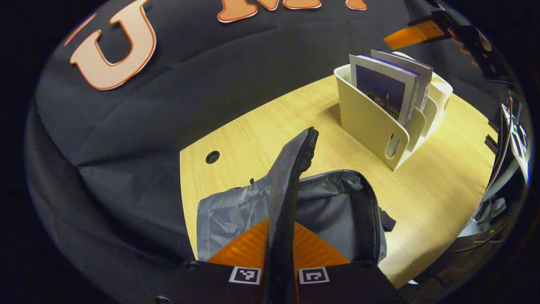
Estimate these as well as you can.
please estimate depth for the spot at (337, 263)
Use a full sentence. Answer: The camera is separated from the spot at (337, 263) by 2.8 in.
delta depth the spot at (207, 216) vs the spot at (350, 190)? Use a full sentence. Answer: Depth-wise, the spot at (207, 216) exceeds the spot at (350, 190) by 2.1 in.
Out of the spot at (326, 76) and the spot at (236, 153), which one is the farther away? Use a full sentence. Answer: When the spot at (326, 76) and the spot at (236, 153) are compared by camera distance, the farther is the spot at (326, 76).
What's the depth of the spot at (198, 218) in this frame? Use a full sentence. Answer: From the viewpoint of this photo, the spot at (198, 218) is 14.0 in away.
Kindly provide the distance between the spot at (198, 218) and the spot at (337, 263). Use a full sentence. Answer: The direct distance between the spot at (198, 218) and the spot at (337, 263) works out to 14.7 in.
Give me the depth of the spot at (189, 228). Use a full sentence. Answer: The distance between the lens and the spot at (189, 228) is 14.9 in.
